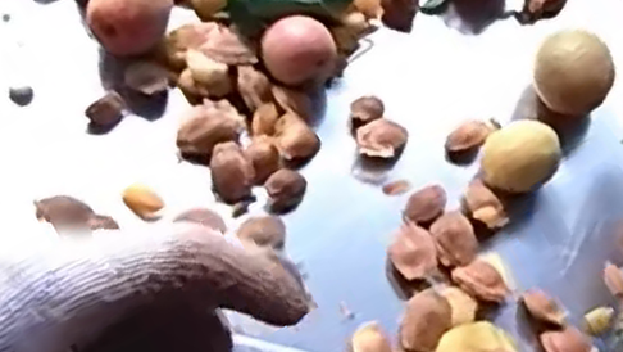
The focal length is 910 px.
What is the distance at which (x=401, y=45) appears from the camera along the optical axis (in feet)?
1.573

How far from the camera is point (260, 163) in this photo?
429 mm

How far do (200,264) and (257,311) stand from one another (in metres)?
0.028

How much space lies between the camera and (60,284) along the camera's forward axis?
0.788 ft

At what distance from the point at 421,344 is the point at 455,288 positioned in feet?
0.097

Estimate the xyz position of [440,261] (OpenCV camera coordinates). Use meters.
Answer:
(0.058, 0.038, 0.412)

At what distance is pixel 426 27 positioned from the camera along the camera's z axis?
1.584ft

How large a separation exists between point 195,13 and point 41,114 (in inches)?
3.68

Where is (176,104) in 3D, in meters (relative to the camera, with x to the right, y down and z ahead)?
(-0.067, -0.035, 0.452)

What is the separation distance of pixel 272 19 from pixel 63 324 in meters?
0.244

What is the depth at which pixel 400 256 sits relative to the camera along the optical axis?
0.411 metres

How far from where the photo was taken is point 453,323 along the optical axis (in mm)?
395

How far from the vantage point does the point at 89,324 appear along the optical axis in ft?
0.804

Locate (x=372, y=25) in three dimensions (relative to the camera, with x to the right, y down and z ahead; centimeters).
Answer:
(3.2, -7.9, 47.5)

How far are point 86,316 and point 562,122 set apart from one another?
284mm

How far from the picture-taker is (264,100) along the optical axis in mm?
443

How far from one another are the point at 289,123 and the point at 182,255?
0.191 metres

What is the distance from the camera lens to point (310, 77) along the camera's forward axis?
442 millimetres
